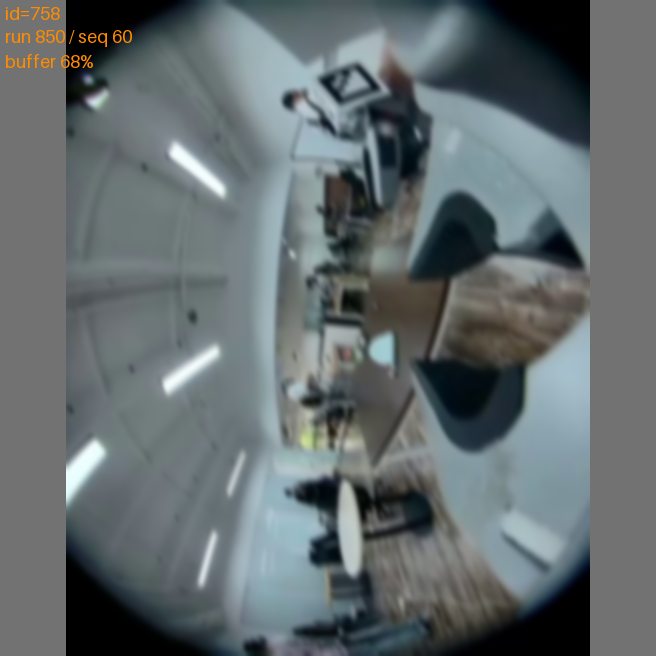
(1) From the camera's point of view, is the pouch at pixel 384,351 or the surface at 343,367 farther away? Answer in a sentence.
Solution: Of the surface at 343,367 and the pouch at pixel 384,351, the more remote from the camera is the surface at 343,367.
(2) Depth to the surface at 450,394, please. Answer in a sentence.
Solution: From where the picture was taken, the surface at 450,394 is about 0.2 feet away.
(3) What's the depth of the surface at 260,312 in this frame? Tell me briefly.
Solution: The depth at the surface at 260,312 is 10.6 feet.
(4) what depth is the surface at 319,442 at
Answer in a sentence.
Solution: In camera coordinates, the surface at 319,442 has a depth of 14.5 feet.
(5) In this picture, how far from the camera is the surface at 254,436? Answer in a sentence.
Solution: Along the camera's viewing axis, the surface at 254,436 is 13.8 feet out.
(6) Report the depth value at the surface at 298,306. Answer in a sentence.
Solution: The photo places the surface at 298,306 at a depth of 17.6 feet.
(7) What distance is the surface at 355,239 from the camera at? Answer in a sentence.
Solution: The surface at 355,239 has a depth from the camera of 17.2 feet.
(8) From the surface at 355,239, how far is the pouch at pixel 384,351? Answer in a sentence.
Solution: The 3D distance between the surface at 355,239 and the pouch at pixel 384,351 comes to 18.3 feet.
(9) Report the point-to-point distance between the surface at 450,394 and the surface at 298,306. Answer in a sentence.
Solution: In the real scene, the surface at 450,394 and the surface at 298,306 are separated by 18.0 feet, point to point.
